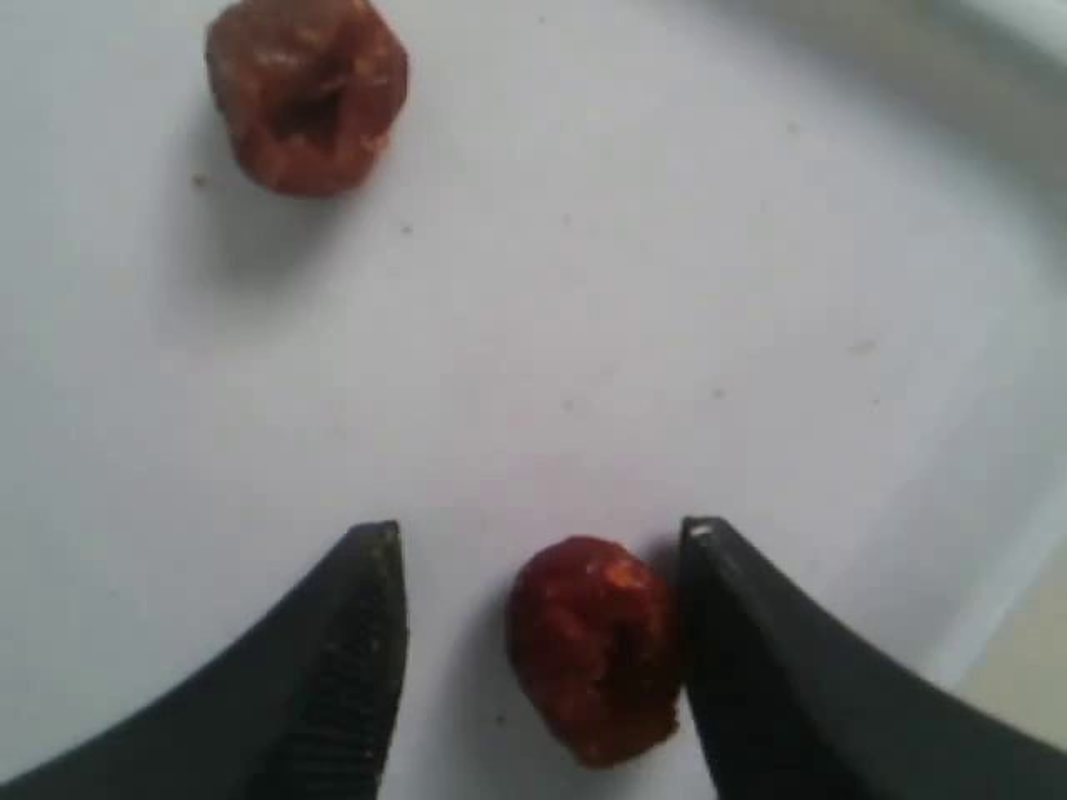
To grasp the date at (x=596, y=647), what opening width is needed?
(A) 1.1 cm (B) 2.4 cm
B
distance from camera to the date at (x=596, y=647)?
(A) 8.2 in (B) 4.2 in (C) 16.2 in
B
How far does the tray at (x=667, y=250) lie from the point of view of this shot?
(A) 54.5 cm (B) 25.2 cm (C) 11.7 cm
C
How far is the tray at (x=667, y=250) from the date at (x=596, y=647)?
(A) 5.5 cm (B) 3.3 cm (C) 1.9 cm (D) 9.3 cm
A
